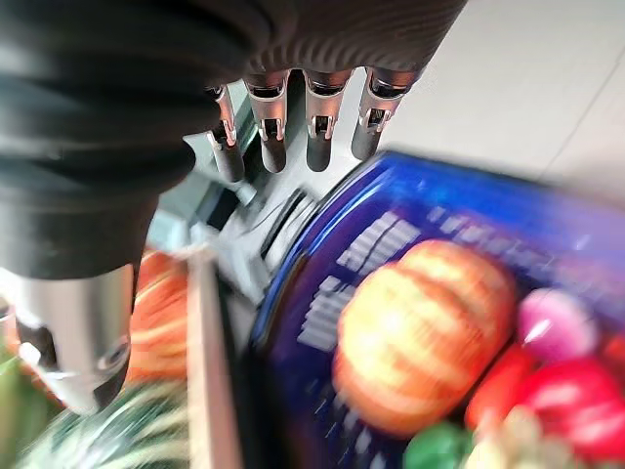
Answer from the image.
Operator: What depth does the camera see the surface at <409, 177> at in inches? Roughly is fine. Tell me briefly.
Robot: Roughly 12 inches.
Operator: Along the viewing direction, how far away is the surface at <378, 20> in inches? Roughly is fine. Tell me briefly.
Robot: I'd say 3 inches.
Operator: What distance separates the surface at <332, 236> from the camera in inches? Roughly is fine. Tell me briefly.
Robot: 15 inches from the camera.
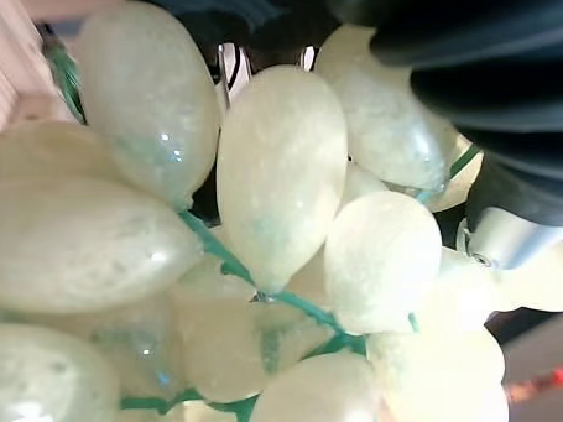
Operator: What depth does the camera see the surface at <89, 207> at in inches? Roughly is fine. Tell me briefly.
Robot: Roughly 3 inches.
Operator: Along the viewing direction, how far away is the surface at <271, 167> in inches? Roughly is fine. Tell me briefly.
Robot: I'd say 3 inches.
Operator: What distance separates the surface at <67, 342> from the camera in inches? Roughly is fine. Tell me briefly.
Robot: 3 inches from the camera.
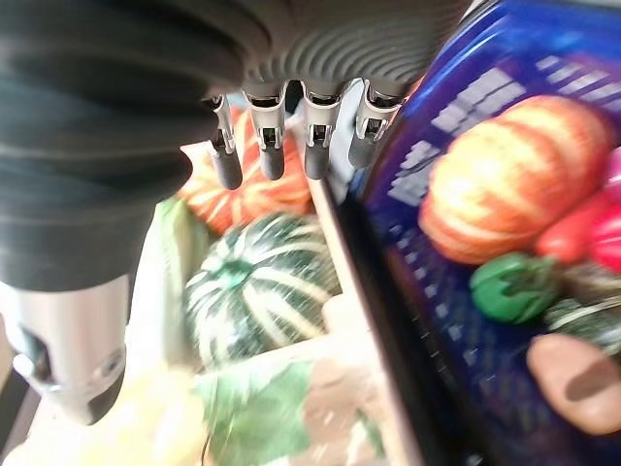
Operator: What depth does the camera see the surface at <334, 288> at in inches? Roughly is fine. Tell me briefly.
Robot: Roughly 13 inches.
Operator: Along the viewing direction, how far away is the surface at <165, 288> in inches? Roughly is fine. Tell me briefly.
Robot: I'd say 15 inches.
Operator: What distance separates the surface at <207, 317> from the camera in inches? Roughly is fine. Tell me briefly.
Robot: 13 inches from the camera.
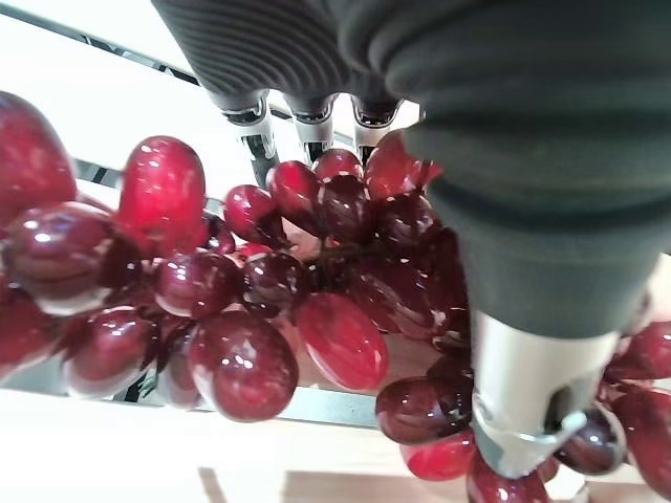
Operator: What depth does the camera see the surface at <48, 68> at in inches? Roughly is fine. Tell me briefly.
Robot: Roughly 6 inches.
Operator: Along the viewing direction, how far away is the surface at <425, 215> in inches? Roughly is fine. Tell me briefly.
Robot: I'd say 4 inches.
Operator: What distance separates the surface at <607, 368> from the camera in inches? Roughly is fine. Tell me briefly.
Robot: 5 inches from the camera.
